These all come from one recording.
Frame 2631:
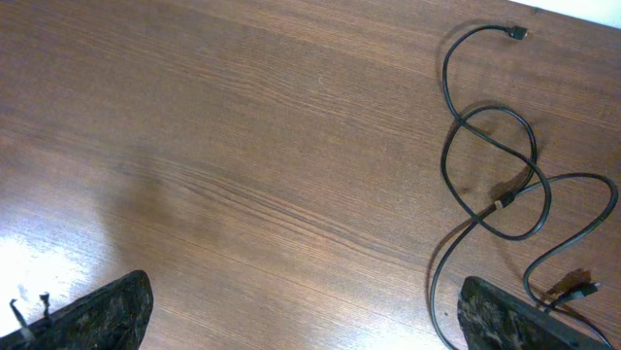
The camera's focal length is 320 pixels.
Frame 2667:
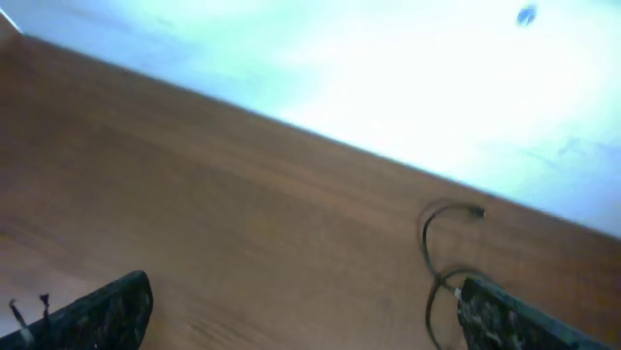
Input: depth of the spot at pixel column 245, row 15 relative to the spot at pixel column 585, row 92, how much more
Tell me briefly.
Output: Approximately 10.2 cm.
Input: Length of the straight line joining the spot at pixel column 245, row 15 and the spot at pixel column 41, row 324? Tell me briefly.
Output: Close to 50.5 cm.
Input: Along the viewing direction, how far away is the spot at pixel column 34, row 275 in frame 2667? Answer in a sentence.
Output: I'd estimate 52.2 cm.
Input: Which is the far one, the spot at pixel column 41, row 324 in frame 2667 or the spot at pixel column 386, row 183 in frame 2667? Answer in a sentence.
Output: The spot at pixel column 386, row 183 in frame 2667 is further.
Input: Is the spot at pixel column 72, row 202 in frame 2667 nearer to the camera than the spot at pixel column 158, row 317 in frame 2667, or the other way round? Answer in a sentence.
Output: That's the spot at pixel column 158, row 317 in frame 2667.
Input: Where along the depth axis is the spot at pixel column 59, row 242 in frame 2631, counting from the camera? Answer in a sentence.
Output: That's 47.1 cm.
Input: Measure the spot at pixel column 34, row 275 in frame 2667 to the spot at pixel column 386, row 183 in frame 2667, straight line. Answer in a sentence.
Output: That's roughly 63.4 cm.
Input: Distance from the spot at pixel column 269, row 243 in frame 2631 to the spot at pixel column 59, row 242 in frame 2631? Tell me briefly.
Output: Straight line: 32.0 cm.
